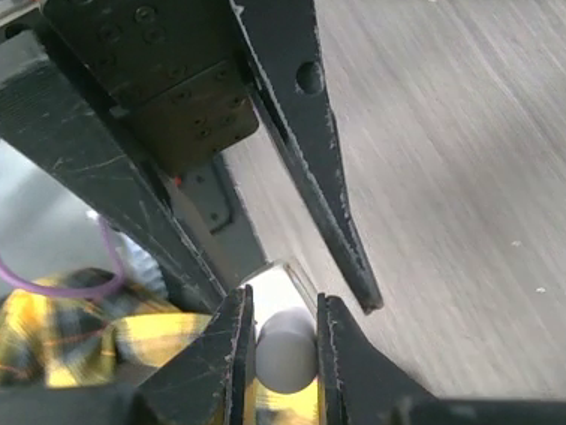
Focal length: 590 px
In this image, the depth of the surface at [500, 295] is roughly 38 centimeters.
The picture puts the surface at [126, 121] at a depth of 18 centimeters.
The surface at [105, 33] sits 15 centimeters from the camera.
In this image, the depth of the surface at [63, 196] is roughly 62 centimeters.
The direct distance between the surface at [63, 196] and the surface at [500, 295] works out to 45 centimeters.
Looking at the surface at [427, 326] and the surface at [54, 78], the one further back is the surface at [427, 326].
